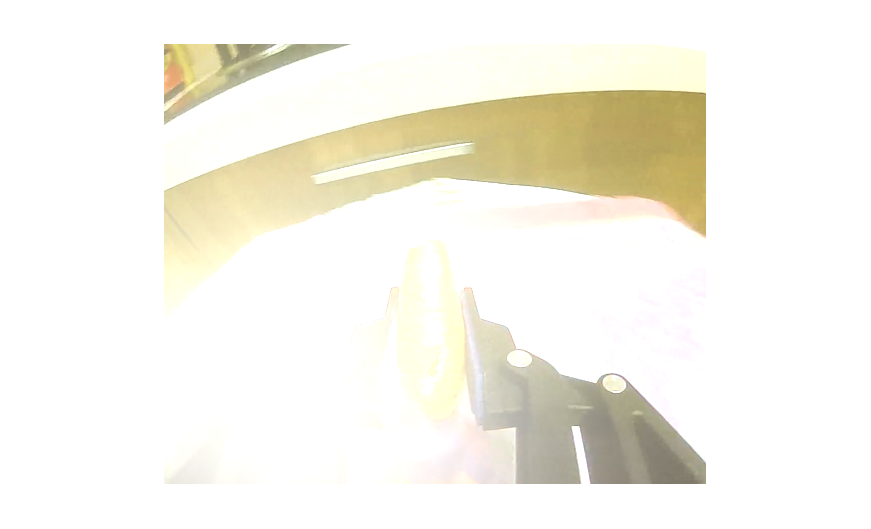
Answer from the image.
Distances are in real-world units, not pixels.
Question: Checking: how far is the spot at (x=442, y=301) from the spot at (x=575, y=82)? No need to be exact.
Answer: 23 centimetres.

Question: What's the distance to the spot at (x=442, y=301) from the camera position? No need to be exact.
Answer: 10 centimetres.

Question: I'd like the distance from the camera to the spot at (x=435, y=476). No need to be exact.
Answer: 13 centimetres.

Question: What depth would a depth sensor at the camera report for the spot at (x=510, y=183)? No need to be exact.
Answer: 31 centimetres.

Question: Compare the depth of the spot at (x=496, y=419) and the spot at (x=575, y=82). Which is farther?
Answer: The spot at (x=575, y=82).

